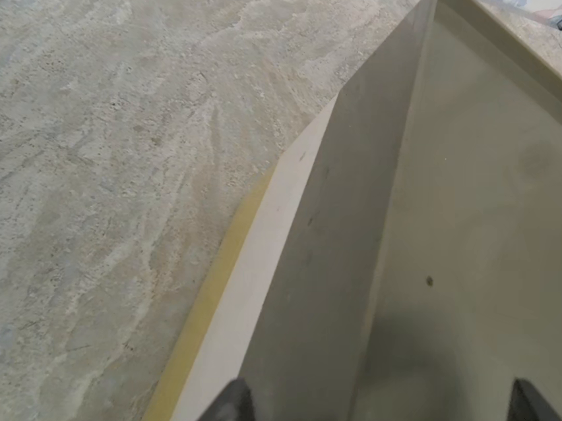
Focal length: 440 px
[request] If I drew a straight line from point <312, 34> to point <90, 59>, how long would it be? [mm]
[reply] It comes to 186 mm.
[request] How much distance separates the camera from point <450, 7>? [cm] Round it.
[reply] Its depth is about 13 cm.
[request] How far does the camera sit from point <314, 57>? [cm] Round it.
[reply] About 40 cm from the camera.
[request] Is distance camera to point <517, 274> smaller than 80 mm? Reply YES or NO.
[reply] NO
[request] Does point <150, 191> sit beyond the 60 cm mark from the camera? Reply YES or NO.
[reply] NO
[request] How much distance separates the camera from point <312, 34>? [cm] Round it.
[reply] I'd estimate 41 cm.
